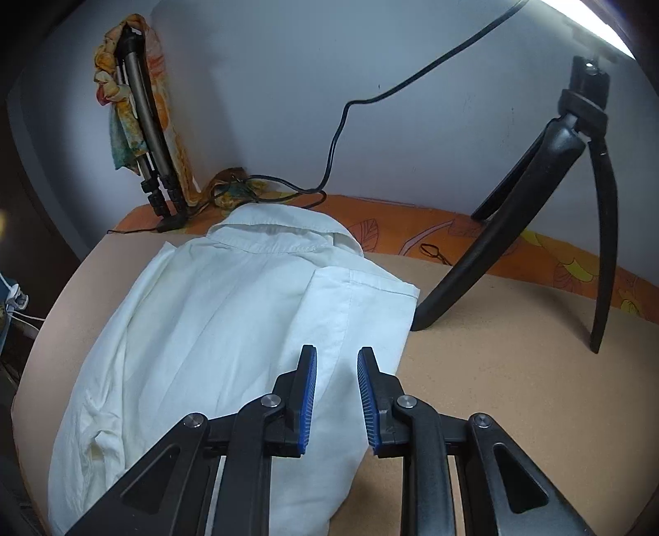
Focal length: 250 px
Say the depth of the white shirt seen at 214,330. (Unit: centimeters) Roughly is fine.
Approximately 15 centimeters
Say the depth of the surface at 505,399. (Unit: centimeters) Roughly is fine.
Approximately 11 centimeters
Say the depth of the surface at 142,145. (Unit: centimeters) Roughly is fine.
Approximately 22 centimeters
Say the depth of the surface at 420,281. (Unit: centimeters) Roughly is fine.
Approximately 17 centimeters
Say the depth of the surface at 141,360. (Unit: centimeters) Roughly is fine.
Approximately 15 centimeters
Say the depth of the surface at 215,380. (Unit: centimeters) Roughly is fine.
Approximately 13 centimeters
